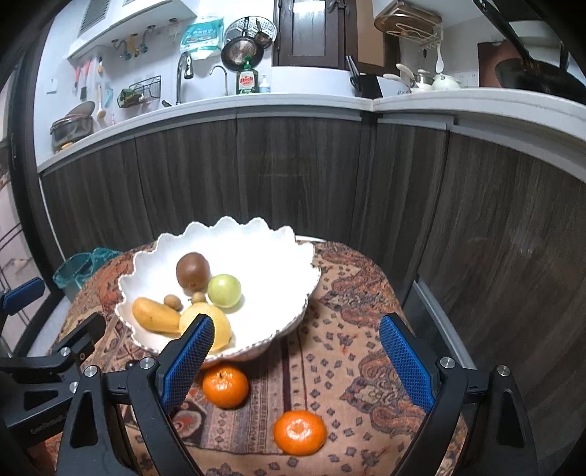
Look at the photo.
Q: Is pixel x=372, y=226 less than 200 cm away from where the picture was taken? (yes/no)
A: Yes
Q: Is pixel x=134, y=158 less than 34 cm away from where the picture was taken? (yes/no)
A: No
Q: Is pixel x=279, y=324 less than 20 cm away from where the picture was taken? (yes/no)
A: No
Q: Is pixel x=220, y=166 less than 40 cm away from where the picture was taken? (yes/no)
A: No
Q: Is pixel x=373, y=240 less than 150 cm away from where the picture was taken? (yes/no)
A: Yes
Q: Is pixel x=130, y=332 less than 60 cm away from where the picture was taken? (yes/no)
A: Yes
